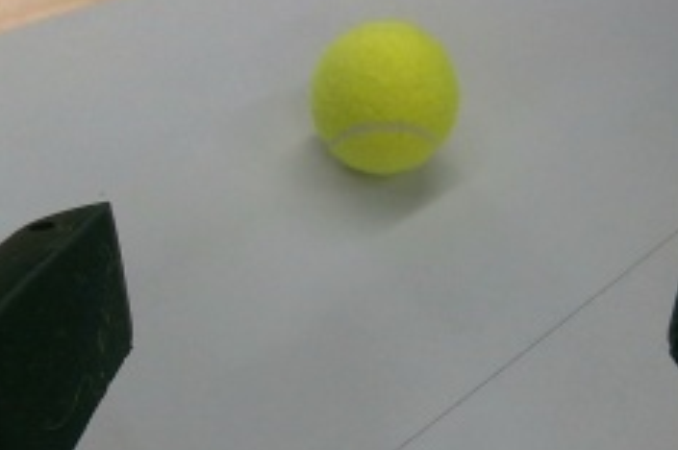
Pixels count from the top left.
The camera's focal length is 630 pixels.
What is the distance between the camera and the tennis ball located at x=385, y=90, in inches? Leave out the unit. 9.9
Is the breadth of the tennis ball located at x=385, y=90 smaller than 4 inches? yes
